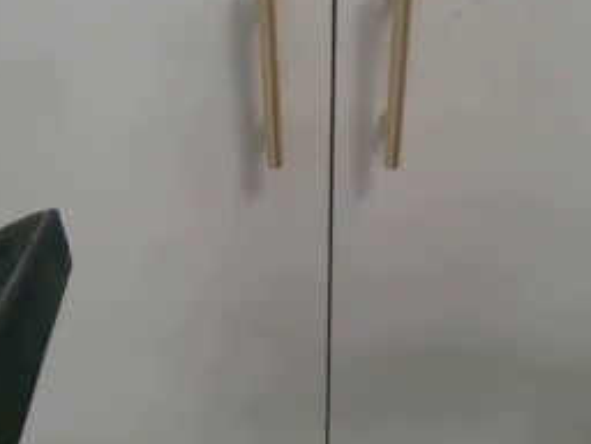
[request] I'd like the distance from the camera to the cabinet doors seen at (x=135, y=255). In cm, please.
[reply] 58.4
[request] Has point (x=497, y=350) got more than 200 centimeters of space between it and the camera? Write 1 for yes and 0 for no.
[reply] 0
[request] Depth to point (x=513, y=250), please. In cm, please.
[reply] 58.6
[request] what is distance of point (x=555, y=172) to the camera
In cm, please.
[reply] 53.5
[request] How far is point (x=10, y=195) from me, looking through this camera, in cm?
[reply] 54.3
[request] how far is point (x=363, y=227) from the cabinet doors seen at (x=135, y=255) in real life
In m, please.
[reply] 0.179
